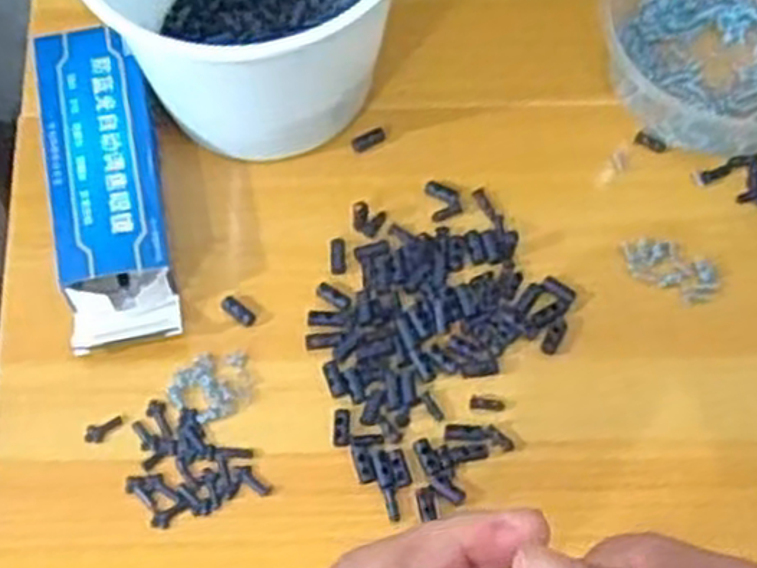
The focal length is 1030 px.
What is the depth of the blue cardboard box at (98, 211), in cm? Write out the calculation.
Opposite edges: (82, 29), (125, 343)
Actual span ≈ 16.6 cm
Apparent span = √((125 - 82)² + (343 - 29)²) = 317 px
Distance from the camera = focal length × actual span / apparent span = 1030 × 16.6 / 317 = 53.9 cm
